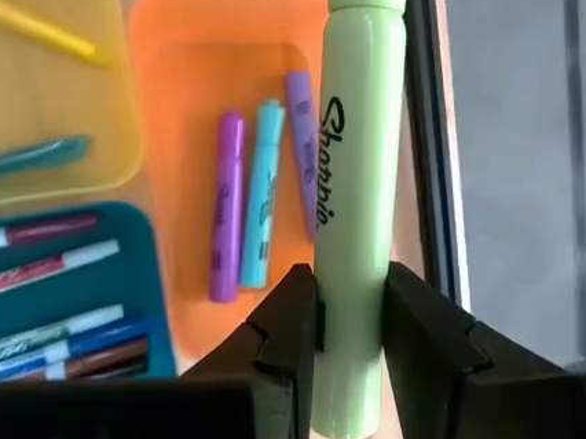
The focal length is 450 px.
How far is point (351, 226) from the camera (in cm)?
9.5
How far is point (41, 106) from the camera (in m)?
0.252
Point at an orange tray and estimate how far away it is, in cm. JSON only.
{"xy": [222, 41], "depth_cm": 28.5}
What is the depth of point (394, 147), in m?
0.095
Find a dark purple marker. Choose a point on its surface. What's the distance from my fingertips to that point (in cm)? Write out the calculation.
Where the fingertips would meet: at (344, 283), depth ≈ 10.9 cm
Dark purple marker: at (231, 134), depth ≈ 27.9 cm
Forward = object depth - fingertip depth = 27.9 - 10.9 = 17.0 cm
Right of the fingertips ≈ -5.3 cm
Down from the fingertips ≈ -6.4 cm
Straight-line distance = √(forward² + right² + down²) = √(17.0² + (-5.3)² + (-6.4)²) = 18.9 cm
